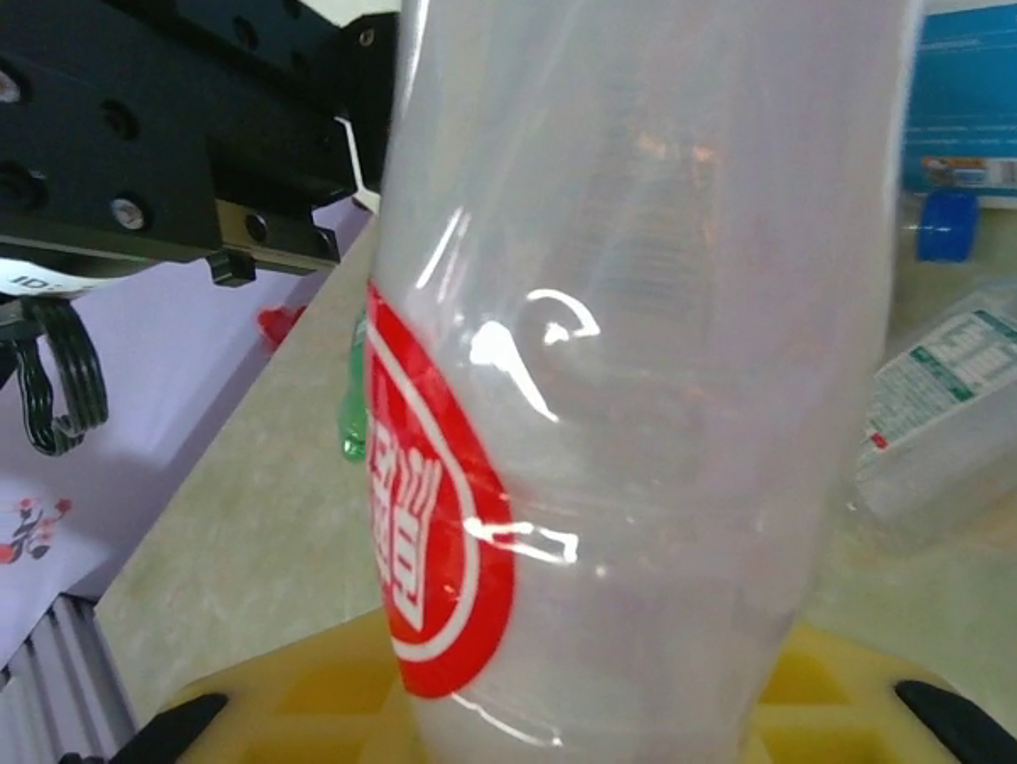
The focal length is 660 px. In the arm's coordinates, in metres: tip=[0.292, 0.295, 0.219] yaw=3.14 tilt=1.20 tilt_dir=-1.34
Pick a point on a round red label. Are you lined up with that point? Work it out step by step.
Round red label: pixel (444, 536)
Where the gripper would land if lowered vertically: below the image
Gap right in the image: about 0.012 m
Gap up in the image: about -0.007 m (measured parallel to the ground, though from here the point appears above the landing spot)
Image right, in the arm's axes = (cos(yaw), sin(yaw)) = (cos(3.14), sin(3.14)) = (-1.000, 0.002)
Image up, in the arm's axes = (-sin(yaw), cos(yaw)) = (-0.002, -1.000)
Move = gap right * image right + gap up * image up = 0.012 * (-1.000, 0.002) + (-0.007) * (-0.002, -1.000) = (-0.012, 0.007) m
Goal = tip + move = (0.292, 0.295) + (-0.012, 0.007) = (0.280, 0.302) m
Distance to move = sqrt((-0.012)^2 + 0.007^2) = 0.014 m
Lined up (within 0.02 m)? 0.014 < 0.02, so yes
